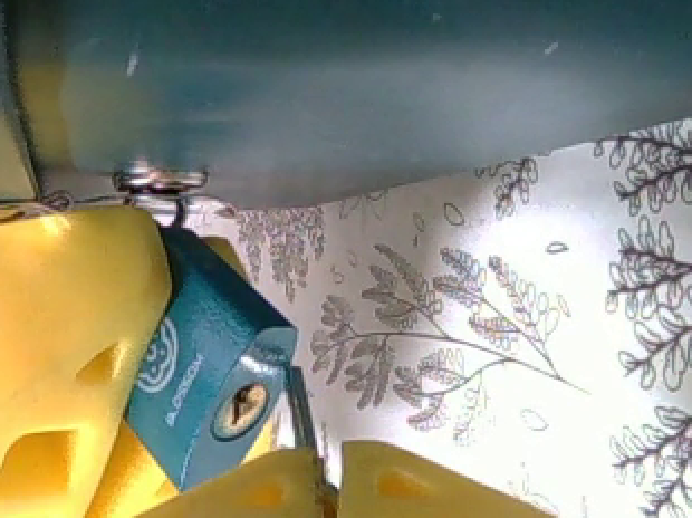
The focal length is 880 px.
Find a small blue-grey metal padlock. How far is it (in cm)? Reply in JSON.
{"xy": [215, 362], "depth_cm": 10.2}
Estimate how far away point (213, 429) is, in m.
0.102
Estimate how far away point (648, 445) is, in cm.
10.7
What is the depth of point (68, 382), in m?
0.102
